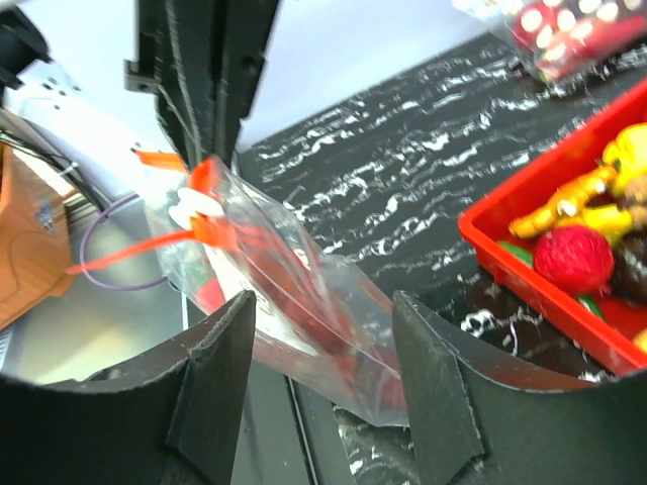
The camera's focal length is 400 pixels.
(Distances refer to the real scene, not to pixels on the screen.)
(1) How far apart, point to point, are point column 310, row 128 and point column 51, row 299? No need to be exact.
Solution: ~57 centimeters
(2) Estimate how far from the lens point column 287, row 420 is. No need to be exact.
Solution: ~44 centimeters
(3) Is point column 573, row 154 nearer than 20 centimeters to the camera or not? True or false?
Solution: false
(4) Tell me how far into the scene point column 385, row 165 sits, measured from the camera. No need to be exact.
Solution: ~64 centimeters
